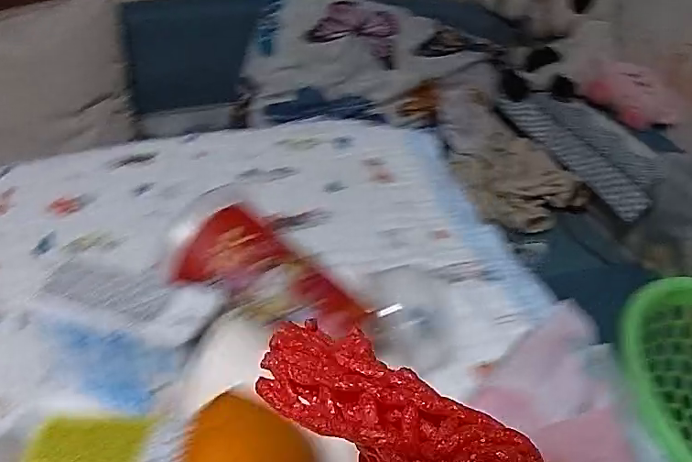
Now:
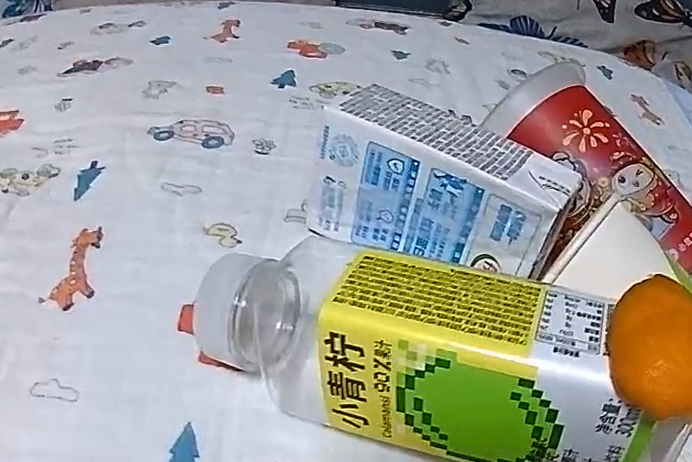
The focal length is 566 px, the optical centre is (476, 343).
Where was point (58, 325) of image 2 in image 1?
out of view
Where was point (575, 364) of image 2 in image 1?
out of view
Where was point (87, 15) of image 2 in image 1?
out of view
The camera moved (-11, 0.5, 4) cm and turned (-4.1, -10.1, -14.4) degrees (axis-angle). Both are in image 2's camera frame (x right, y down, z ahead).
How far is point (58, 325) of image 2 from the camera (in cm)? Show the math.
Same point in image 1: out of view, so can't triangulate
Estimated depth ≈ 18.8 cm
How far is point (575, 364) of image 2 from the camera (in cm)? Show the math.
Same point in image 1: out of view, so can't triangulate
Estimated depth ≈ 14.9 cm
